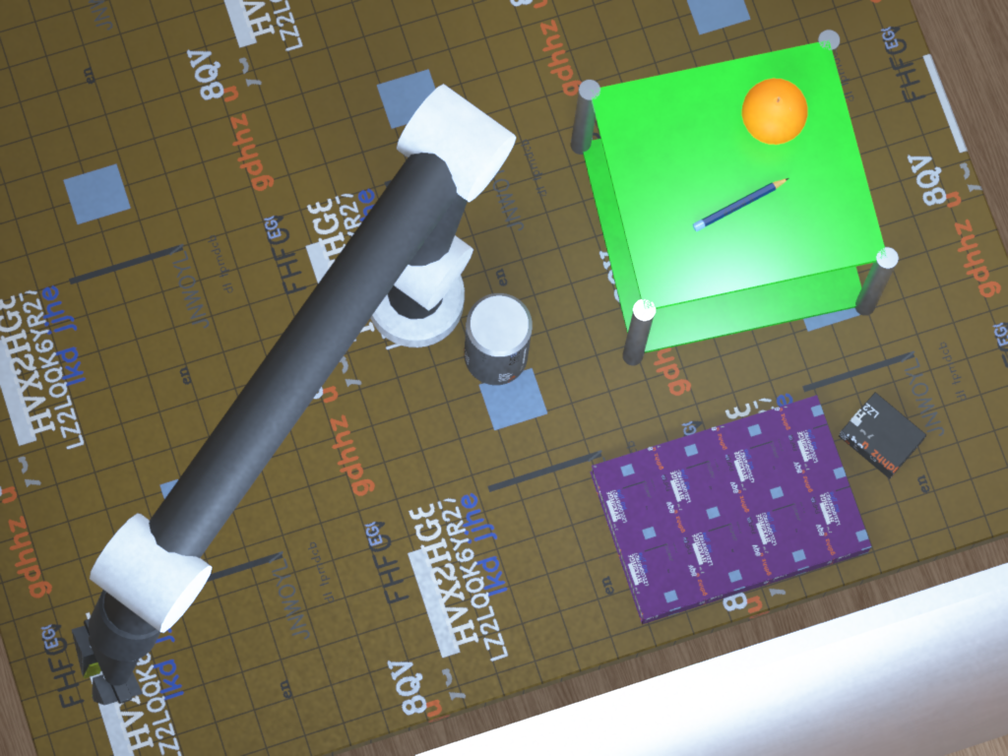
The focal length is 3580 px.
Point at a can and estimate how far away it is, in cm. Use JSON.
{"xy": [497, 339], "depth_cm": 357.9}
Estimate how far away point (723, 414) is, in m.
3.693
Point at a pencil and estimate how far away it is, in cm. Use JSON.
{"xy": [737, 205], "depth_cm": 356.0}
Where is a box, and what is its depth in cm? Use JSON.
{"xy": [882, 435], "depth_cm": 366.6}
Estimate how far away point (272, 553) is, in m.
3.641
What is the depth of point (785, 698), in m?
3.463
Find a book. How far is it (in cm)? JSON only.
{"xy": [729, 509], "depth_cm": 363.9}
